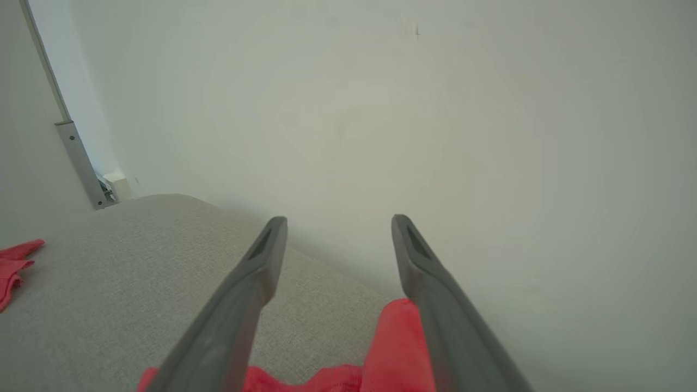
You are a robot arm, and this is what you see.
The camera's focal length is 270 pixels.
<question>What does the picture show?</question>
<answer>Two dark gripper fingers reach over a grey surface with red fabric on it, in front of a plain pale wall.</answer>
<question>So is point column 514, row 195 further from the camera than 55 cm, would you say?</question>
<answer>nope</answer>
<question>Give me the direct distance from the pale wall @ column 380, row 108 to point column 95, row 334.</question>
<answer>roughly 37.4 cm</answer>
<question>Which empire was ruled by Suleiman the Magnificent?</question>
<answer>The Ottoman Empire</answer>
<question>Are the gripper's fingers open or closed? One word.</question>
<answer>Open</answer>
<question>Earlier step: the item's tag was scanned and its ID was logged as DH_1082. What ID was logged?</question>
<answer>The logged ID was DH_1082.</answer>
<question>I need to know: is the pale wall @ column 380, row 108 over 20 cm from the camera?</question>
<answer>yep</answer>
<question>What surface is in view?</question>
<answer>It is a grey surface with a fabric-like texture, next to a pale wall.</answer>
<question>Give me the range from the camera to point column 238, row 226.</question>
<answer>Maybe 37.7 cm.</answer>
